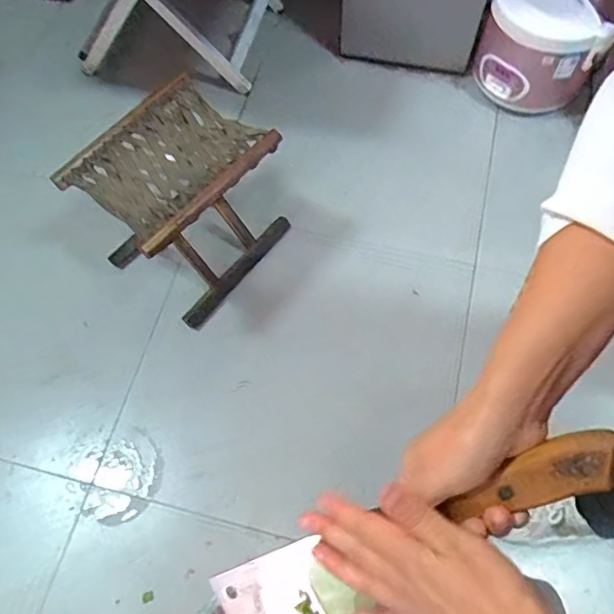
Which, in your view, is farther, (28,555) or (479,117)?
(479,117)

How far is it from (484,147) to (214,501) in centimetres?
94.7

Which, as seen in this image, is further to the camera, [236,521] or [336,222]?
[336,222]

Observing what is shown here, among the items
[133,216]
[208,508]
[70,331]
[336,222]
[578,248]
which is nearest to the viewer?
[578,248]

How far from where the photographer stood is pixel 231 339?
1042 mm

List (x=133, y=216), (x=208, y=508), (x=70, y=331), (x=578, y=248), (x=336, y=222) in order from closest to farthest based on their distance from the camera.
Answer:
(x=578, y=248), (x=133, y=216), (x=208, y=508), (x=70, y=331), (x=336, y=222)

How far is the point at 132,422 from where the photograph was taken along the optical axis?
98.0cm

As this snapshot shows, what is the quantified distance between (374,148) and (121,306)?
67.7 centimetres

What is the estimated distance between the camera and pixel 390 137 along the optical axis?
1.304 metres

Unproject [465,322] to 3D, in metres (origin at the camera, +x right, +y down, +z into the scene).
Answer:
(0.310, 0.031, 1.077)

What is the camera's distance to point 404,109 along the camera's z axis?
1316 mm

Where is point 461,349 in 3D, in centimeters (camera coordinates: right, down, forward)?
(29.9, 8.2, 106.3)

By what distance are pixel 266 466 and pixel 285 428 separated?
0.076 m

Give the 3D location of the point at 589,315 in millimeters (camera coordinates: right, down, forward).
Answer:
(145, 4, 283)

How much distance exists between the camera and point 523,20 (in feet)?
3.739

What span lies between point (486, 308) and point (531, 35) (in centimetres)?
58.1

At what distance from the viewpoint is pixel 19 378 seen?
1008mm

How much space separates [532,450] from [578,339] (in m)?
0.067

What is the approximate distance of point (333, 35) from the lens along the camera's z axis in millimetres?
1318

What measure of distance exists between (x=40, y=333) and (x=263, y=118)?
0.671m

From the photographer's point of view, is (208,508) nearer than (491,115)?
Yes

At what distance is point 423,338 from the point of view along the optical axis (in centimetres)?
107.0

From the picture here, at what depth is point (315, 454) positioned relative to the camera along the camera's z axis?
0.989 meters
